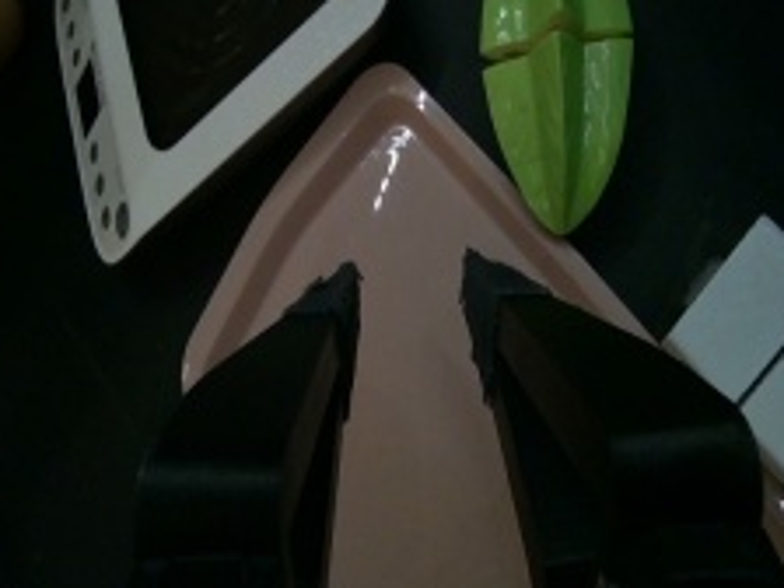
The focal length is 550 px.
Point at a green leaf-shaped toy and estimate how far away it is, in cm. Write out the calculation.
Location: (558, 29)
Endpoints: (484, 82), (628, 82)
Span in pixels = 628 - 484 = 144 px
Actual span ≈ 4.6 cm
Distance from the camera = focal length × actual span / span in pixels = 550 × 4.6 / 144 = 17.6 cm
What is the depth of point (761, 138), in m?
0.18
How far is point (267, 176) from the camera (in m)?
0.26
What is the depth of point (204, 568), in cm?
7.1
